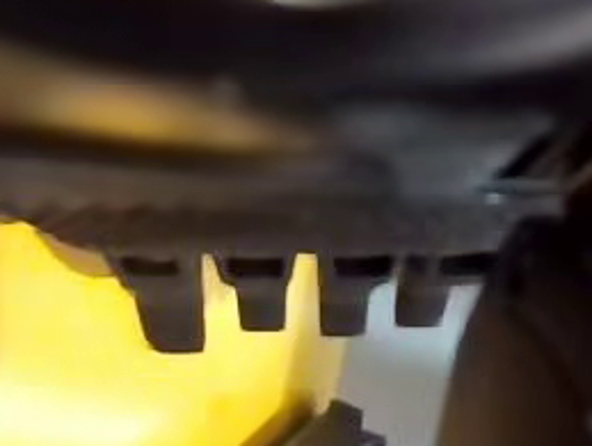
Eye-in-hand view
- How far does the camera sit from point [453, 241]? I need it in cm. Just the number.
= 8.3
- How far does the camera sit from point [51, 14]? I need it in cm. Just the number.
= 4.8
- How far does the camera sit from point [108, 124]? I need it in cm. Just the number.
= 5.4
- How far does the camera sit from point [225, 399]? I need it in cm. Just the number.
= 22.2
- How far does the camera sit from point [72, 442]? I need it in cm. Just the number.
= 14.4
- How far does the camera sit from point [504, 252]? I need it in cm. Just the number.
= 6.0
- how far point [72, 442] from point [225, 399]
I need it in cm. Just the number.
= 8.3
